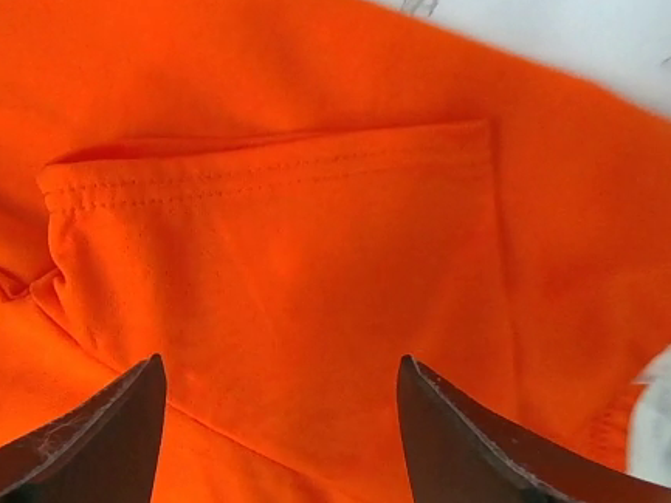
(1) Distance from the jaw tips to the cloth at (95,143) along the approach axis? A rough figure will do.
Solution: Around 4 in forward.
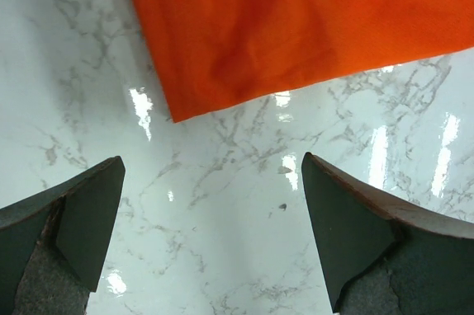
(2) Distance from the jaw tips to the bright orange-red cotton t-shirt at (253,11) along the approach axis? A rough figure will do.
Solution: Around 2 in forward.
